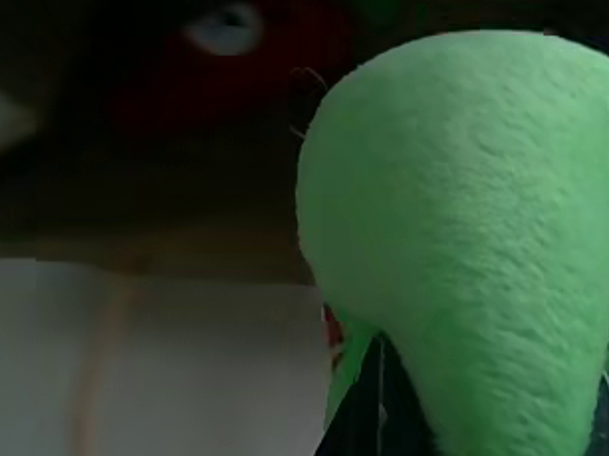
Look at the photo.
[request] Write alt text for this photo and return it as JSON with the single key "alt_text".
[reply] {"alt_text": "Close-up of a fuzzy light-green object in front of a dark, blurry background, with a pale surface at the lower left."}
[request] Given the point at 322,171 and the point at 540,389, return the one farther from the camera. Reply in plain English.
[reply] The point at 322,171 is farther.
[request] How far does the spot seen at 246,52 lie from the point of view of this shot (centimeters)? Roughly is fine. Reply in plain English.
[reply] Its depth is about 28 centimeters.
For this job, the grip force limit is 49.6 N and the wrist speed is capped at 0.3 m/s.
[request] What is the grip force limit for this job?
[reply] The grip force limit for this job is 49.6 N.
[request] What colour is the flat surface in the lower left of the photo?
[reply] The flat surface in the lower left is a greyish white.
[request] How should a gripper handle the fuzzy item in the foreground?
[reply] Close on it gently and avoid pulling at its surface, since it looks soft and fuzzy.
